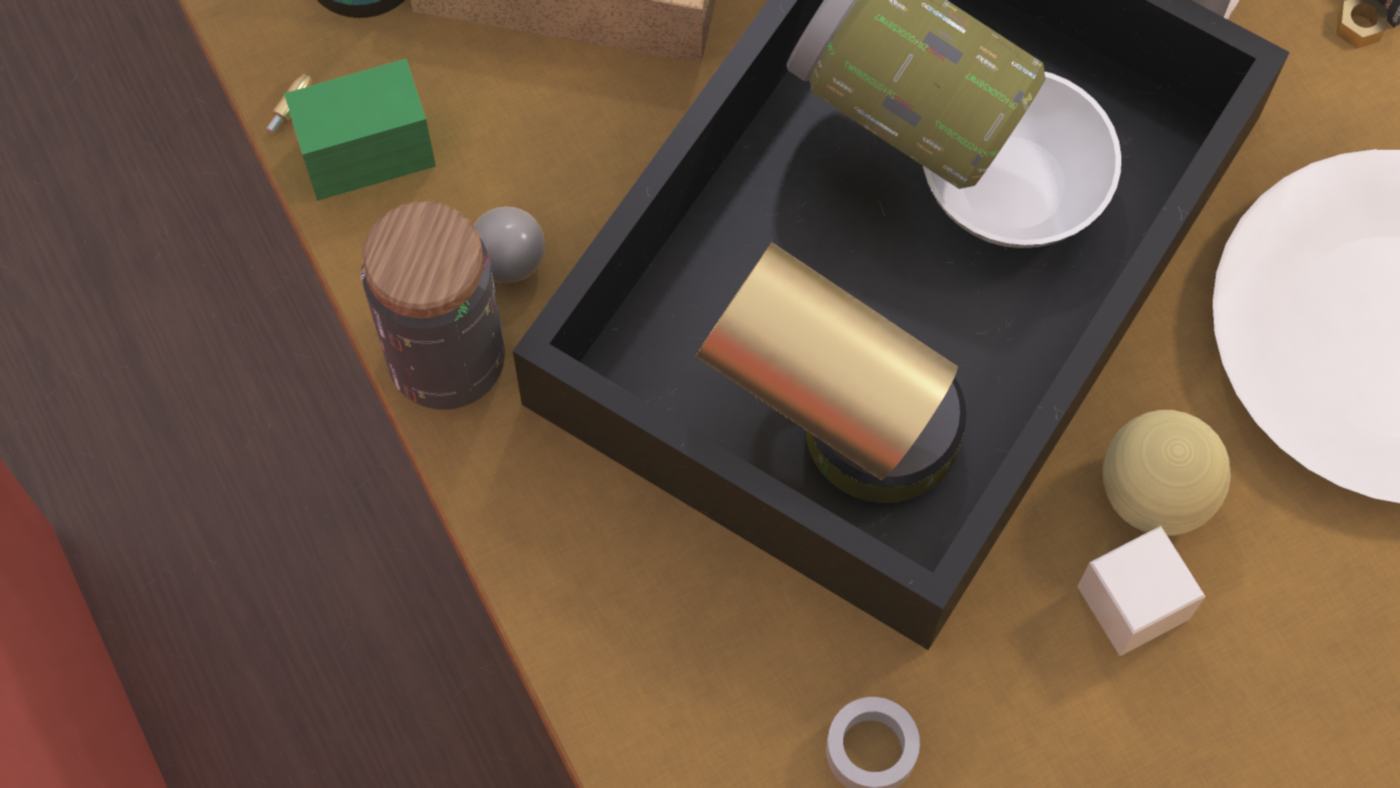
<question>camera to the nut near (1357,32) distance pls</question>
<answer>Around 1.38 m.</answer>
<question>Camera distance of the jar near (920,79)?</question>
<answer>Depth: 1.24 m.</answer>
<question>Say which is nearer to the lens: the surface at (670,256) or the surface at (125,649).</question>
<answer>The surface at (670,256) is closest.</answer>
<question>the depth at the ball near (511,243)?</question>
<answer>Approximately 1.29 m.</answer>
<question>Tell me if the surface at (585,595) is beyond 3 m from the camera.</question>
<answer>No</answer>
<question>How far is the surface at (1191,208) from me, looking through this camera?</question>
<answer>About 1.26 m from the camera.</answer>
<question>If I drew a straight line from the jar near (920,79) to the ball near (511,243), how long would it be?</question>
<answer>About 0.24 m, straight-line.</answer>
